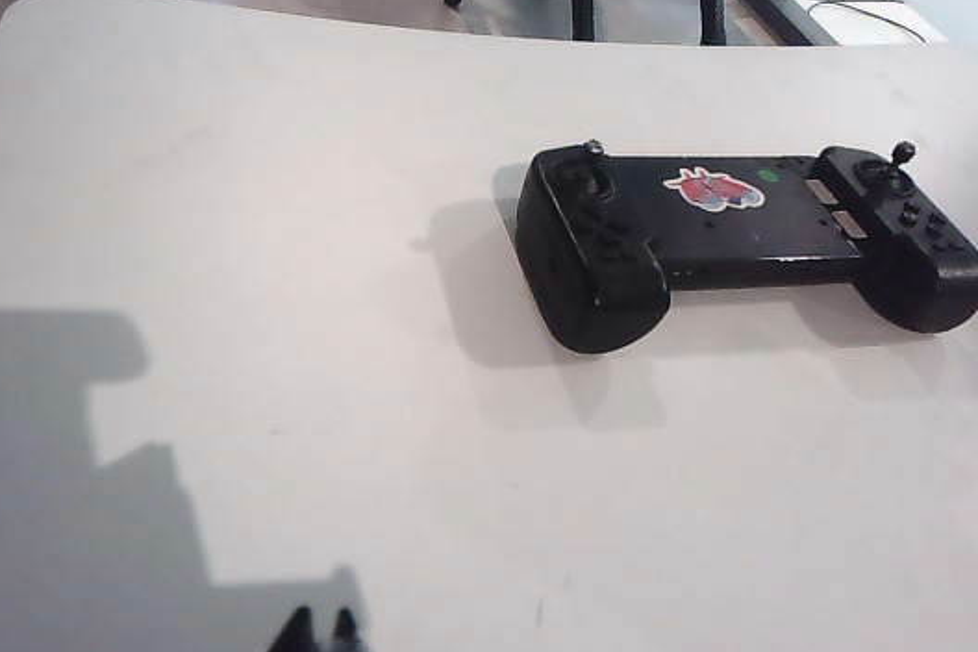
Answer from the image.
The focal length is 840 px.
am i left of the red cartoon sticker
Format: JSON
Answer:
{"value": true}
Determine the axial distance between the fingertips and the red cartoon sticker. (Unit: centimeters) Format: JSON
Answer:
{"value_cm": 32.9}
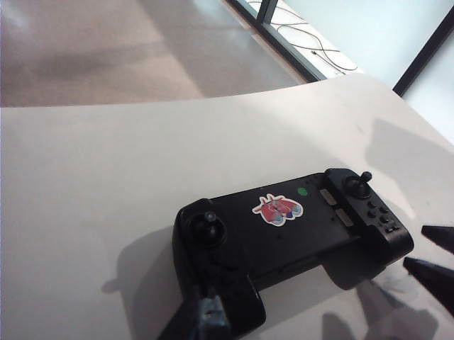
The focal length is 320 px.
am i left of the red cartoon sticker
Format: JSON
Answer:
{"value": true}
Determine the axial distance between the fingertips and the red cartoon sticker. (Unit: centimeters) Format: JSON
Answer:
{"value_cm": 18.9}
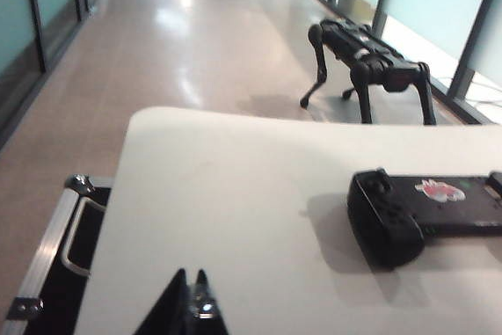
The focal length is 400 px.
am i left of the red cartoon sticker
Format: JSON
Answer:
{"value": true}
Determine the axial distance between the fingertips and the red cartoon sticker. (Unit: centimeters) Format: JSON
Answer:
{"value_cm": 27.9}
